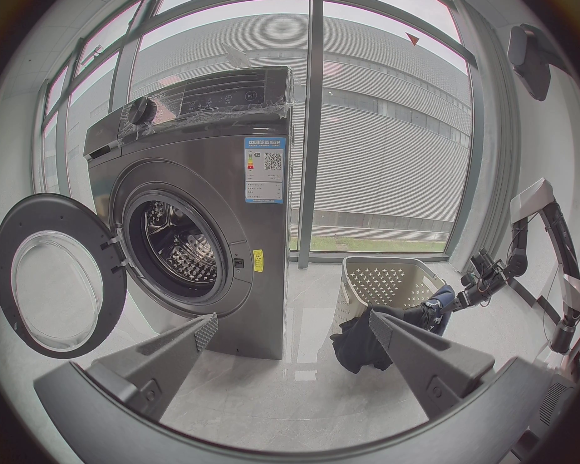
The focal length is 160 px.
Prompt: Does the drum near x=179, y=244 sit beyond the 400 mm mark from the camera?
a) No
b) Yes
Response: b) Yes

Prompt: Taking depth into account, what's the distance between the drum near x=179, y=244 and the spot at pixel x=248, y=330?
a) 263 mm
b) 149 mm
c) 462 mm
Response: c) 462 mm

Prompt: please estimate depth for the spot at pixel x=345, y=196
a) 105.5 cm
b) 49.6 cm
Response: a) 105.5 cm

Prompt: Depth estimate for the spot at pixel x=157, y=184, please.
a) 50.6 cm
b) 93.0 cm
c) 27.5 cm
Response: c) 27.5 cm

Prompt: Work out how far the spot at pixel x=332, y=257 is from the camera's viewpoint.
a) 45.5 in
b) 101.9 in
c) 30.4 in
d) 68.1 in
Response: a) 45.5 in

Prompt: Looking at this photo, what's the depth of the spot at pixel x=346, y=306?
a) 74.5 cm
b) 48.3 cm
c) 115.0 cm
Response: b) 48.3 cm

